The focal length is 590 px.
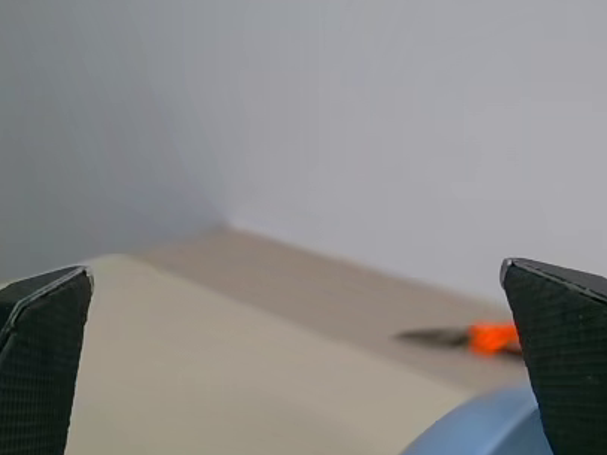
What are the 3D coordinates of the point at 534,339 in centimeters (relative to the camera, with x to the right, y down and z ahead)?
(3.6, 1.7, 9.4)

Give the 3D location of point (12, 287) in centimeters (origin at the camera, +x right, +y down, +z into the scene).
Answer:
(-4.1, 0.8, 7.9)

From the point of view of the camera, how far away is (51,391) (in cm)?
7.7

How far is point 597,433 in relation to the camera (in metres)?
0.078

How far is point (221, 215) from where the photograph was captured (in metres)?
0.881

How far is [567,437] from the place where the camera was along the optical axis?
3.32 inches

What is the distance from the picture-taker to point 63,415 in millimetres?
81

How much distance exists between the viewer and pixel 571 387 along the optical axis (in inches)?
3.28

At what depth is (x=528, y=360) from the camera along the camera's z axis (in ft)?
0.317

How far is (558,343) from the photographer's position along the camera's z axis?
0.087 metres

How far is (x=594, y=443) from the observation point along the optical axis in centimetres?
7.8

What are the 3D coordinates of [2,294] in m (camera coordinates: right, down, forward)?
(-0.040, 0.009, 0.075)
